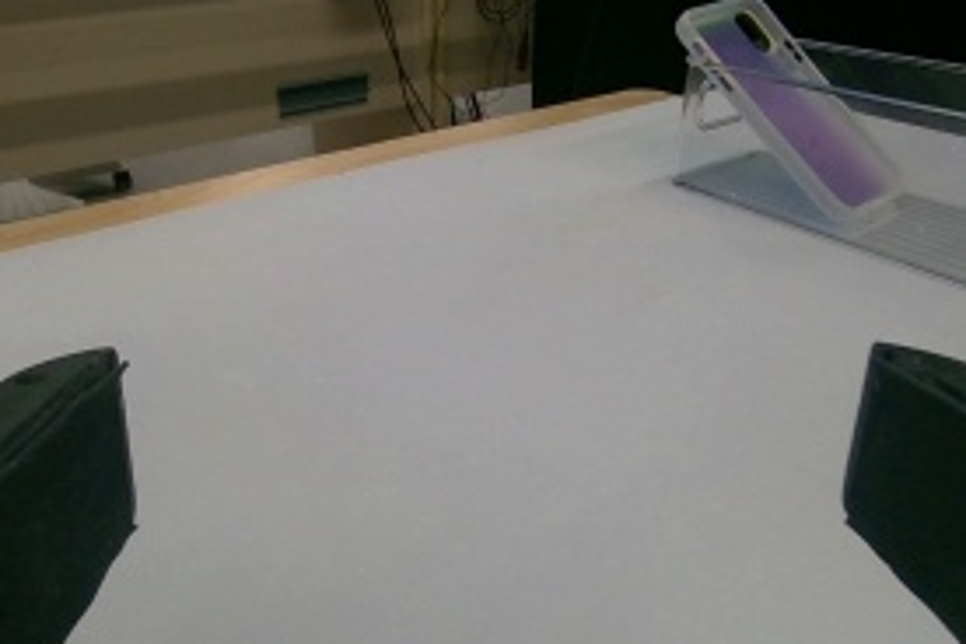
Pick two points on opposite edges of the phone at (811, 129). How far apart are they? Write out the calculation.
Actual size ≈ 15.4 cm
Endpoints: (703, 4), (885, 213)
Apparent size = √((885 − 703)² + (213 − 4)²) = 277 px
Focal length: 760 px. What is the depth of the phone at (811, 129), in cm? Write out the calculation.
Depth = focal length × actual size / apparent size = 760 × 15.4 / 277 = 42.3 cm
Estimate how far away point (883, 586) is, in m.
0.20
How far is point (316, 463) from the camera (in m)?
0.24
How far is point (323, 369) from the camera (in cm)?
29.1
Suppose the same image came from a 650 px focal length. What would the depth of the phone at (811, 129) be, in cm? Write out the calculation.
Depth = focal length × actual size / apparent size = 650 × 15.4 / 277 = 36.1 cm
